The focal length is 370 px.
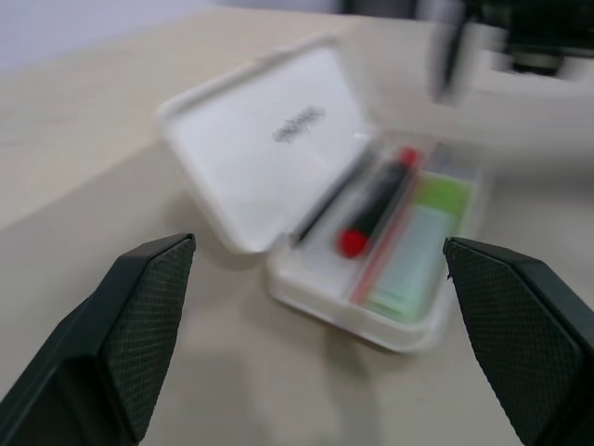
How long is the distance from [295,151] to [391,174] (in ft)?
0.250

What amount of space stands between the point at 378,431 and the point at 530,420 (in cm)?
9.6

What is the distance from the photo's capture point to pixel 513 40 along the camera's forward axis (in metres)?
0.199

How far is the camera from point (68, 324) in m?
0.060

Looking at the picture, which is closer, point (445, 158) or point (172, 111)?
point (172, 111)

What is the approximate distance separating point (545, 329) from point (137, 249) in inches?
3.26

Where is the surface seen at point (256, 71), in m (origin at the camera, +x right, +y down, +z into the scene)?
(-0.024, -0.094, 0.222)

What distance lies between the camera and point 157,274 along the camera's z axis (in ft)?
0.249

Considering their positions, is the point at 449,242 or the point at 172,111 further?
the point at 172,111

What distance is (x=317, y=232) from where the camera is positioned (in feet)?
0.751

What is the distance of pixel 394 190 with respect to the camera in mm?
251

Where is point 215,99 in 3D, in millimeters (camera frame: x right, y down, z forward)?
(-43, -68, 197)

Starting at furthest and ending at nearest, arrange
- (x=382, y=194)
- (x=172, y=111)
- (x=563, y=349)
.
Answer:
(x=382, y=194) > (x=172, y=111) > (x=563, y=349)

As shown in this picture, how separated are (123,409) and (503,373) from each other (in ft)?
0.239

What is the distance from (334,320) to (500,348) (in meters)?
0.115

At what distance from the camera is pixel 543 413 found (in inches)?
2.50

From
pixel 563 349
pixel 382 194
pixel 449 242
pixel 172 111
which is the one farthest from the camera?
pixel 382 194

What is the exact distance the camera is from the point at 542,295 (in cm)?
6.6

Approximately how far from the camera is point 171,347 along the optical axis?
8.3 centimetres

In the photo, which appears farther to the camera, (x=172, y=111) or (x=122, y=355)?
(x=172, y=111)

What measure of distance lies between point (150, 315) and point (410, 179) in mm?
223

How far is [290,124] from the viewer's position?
23.9 cm

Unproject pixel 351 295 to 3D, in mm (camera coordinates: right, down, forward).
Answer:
(28, 35, 186)
